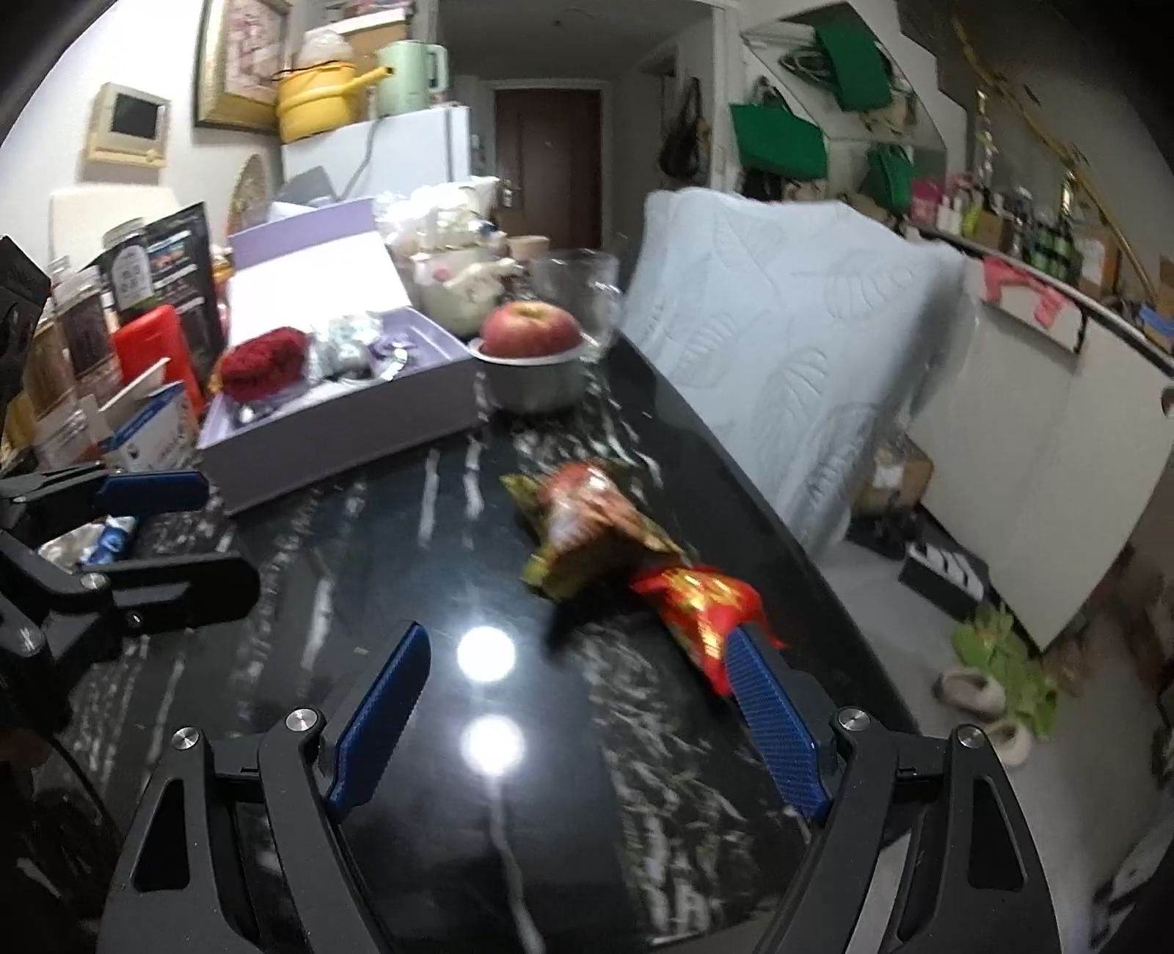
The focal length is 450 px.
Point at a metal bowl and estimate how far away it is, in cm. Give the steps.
Location: (527, 385)
Opposite edges: (486, 375), (584, 380)
Size in pixels = √((584 - 486)² + (380 - 375)²) = 98 px
Physical size ≈ 7.6 cm
Depth = focal length · physical size / size in pixels = 450 · 7.6 / 98 = 34.9 cm
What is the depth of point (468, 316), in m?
0.495
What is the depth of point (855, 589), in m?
1.121
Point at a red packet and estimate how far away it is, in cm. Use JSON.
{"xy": [698, 604], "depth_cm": 17.5}
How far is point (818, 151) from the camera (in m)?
1.287
